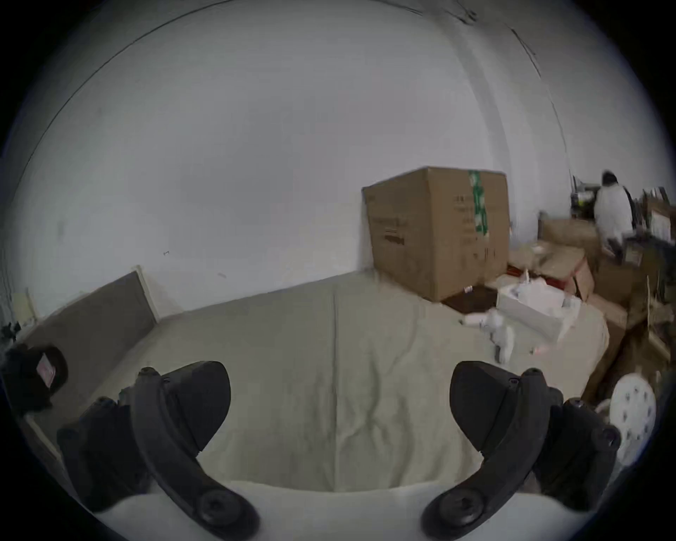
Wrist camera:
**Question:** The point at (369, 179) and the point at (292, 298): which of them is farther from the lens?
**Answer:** the point at (369, 179)

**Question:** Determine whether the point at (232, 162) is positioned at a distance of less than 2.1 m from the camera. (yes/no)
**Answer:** yes

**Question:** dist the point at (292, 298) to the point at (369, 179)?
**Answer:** approximately 0.820 m

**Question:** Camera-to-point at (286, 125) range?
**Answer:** approximately 0.920 m

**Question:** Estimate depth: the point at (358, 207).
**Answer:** approximately 1.152 m

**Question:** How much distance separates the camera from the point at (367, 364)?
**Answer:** approximately 0.474 m

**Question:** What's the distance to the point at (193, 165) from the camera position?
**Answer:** approximately 0.846 m

